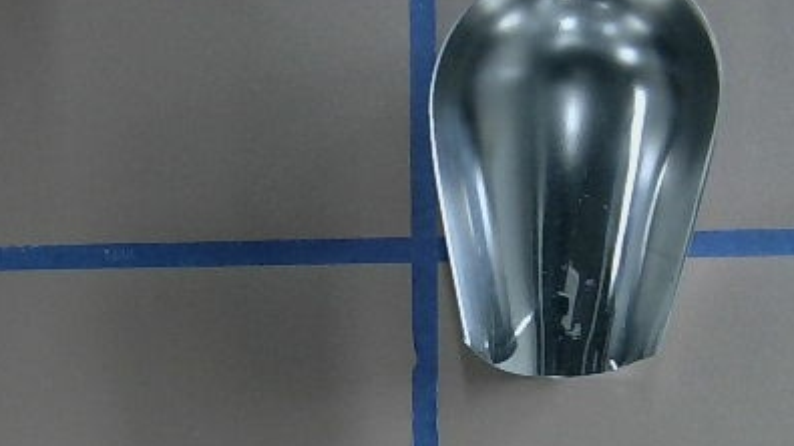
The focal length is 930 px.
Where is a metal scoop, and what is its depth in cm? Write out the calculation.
Position in the image: (575, 163)
Edge pixels: (429, 103), (718, 103)
Apparent size = 718 - 429 = 289 px
Actual size ≈ 9.6 cm
Depth = focal length · actual size / apparent size = 930 · 9.6 / 289 = 30.9 cm
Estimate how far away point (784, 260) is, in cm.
34.6
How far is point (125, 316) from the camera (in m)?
0.373
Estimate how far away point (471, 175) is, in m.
0.328
